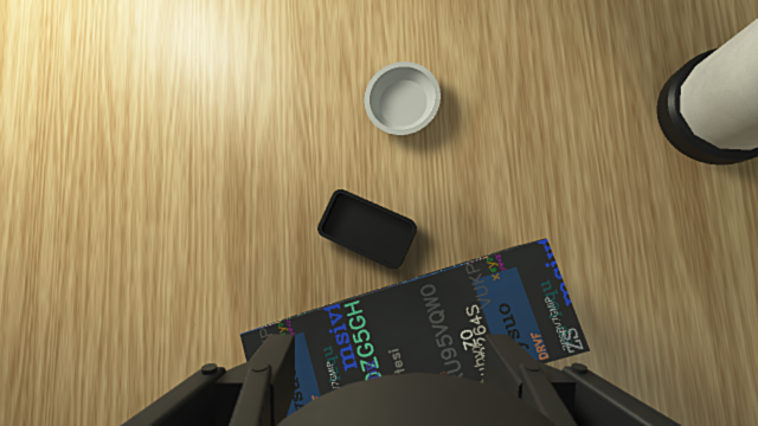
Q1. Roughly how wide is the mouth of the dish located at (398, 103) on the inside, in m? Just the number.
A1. 0.058

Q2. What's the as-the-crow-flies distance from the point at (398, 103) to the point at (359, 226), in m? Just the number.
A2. 0.117

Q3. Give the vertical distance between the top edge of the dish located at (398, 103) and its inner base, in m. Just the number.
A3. 0.011

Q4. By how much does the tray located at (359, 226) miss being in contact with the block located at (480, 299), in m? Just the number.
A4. 0.012

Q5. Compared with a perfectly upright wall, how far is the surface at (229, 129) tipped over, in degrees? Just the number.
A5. 90

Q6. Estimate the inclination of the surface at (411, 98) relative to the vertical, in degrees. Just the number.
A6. 90

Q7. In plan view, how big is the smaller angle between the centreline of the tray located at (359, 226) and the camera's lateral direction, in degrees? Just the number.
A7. 25

